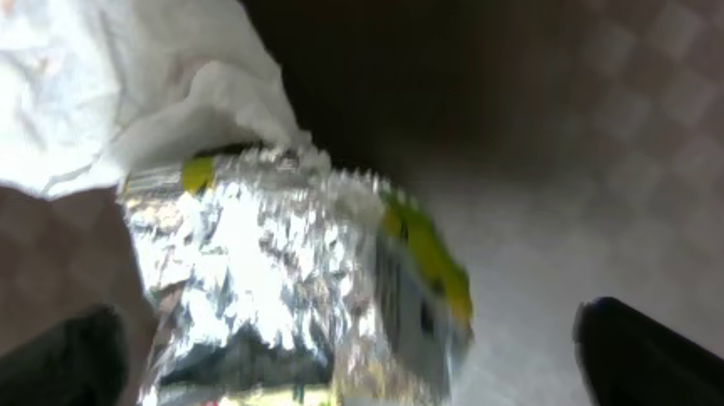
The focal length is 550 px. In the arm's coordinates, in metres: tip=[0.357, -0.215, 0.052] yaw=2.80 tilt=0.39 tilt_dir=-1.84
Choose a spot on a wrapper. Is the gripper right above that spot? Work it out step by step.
Wrapper: pixel (304, 281)
Spot straight below the gripper: (343, 329)
Offset right in the image ~ -0.007 m
Offset up in the image ~ 0.009 m
Image right, in the arm's axes = (cos(yaw), sin(yaw)) = (cos(2.80), sin(2.80)) = (-0.942, 0.335)
Image up, in the arm's axes = (-sin(yaw), cos(yaw)) = (-0.335, -0.942)
Move = offset right * image right + offset up * image up = -0.007 * (-0.942, 0.335) + 0.009 * (-0.335, -0.942) = (0.004, -0.011) m
New position = tip + move = (0.357, -0.215) + (0.004, -0.011) = (0.361, -0.226) m
Length of the move = sqrt(0.004**2 + (-0.011)**2) = 0.012 m
Lined up (within 0.02 m)? 0.012 < 0.02, so yes
